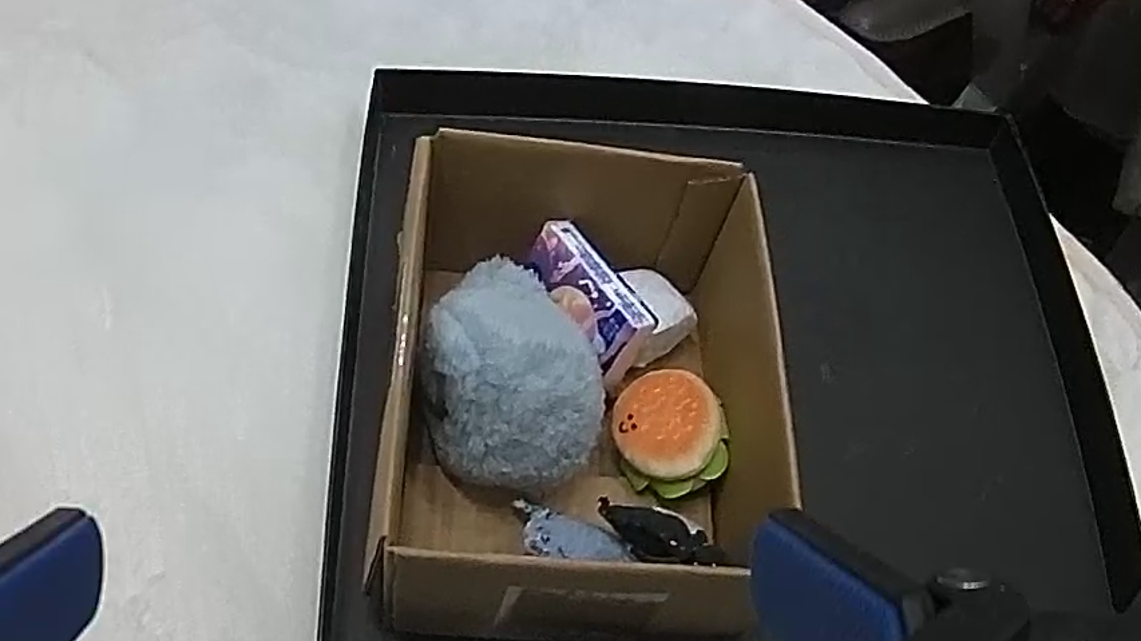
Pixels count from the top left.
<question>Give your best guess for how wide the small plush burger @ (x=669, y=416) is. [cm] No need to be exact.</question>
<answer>5 cm</answer>
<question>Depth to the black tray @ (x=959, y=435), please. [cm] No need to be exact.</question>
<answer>46 cm</answer>
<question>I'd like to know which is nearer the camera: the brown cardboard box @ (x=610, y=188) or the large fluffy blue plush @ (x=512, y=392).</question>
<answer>the large fluffy blue plush</answer>
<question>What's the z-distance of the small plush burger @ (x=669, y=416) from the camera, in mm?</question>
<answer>421 mm</answer>
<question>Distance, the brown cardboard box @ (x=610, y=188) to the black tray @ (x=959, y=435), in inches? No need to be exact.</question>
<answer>9 in</answer>
